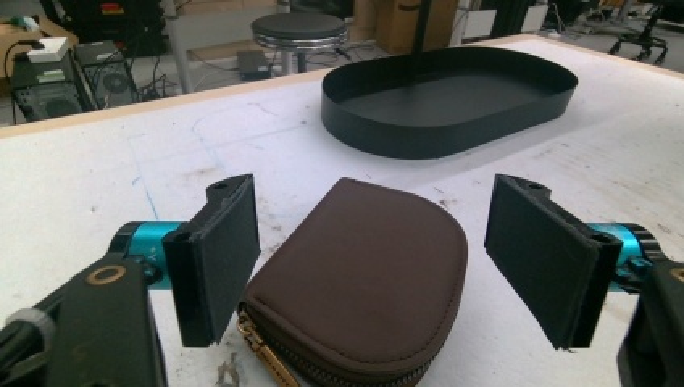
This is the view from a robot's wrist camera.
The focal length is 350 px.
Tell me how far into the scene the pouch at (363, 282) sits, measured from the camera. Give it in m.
0.154
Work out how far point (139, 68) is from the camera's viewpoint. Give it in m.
2.058
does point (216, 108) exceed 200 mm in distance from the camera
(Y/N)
Y
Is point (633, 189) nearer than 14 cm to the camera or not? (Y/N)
N
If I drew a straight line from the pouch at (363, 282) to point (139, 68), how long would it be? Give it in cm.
238.6
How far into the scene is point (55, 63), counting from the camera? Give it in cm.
121.0
